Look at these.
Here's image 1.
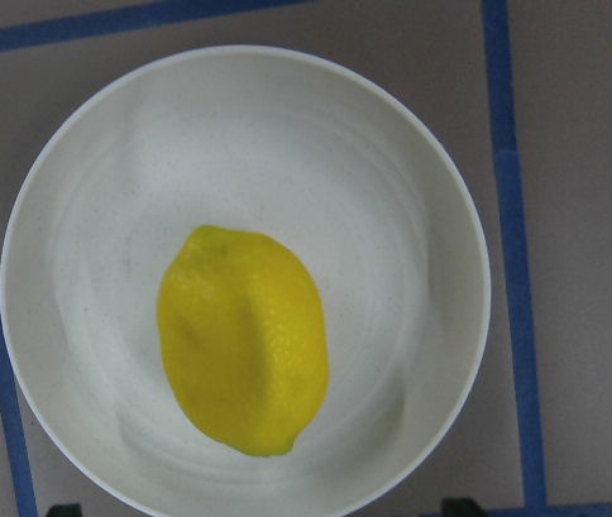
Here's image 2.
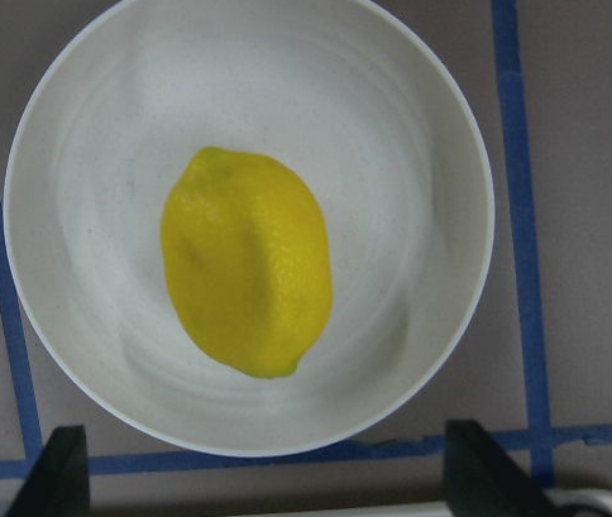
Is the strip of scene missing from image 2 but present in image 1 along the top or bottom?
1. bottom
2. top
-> 2. top
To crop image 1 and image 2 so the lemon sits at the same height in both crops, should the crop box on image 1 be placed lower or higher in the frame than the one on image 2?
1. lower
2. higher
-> 1. lower
